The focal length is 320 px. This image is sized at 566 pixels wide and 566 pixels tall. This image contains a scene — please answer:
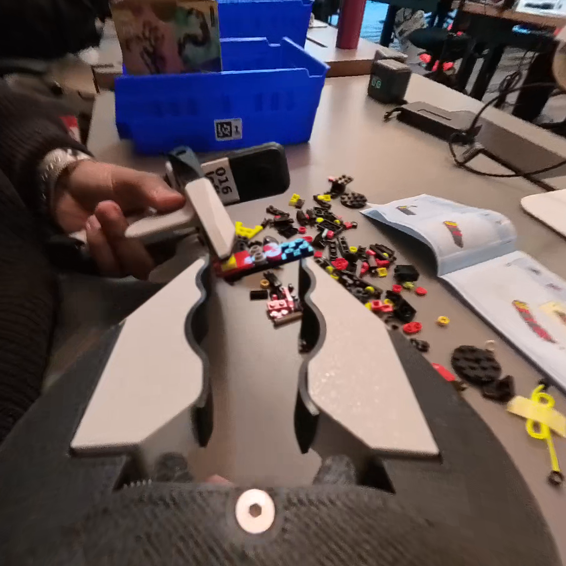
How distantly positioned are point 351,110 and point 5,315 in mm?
651

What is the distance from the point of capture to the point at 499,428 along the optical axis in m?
0.224

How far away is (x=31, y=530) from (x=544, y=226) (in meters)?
0.494

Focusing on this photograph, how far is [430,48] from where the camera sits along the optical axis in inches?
103.02

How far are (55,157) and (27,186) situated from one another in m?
0.035

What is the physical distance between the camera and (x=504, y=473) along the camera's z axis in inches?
2.43

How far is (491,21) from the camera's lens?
5.935ft

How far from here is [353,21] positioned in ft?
2.824

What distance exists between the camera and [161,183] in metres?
0.209

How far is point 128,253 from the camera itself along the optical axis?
0.219 m

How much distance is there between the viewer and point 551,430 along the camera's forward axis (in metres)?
0.226

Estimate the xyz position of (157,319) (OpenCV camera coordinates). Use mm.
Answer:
(-38, 11, 92)

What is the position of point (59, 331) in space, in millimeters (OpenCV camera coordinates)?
(-182, 39, 243)

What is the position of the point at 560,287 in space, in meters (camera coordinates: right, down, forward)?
(0.250, 0.004, 0.320)

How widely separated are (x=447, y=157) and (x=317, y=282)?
50.1 cm

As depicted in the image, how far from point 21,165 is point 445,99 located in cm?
77.6

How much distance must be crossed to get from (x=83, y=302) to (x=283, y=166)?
212 millimetres

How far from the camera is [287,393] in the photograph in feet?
0.740
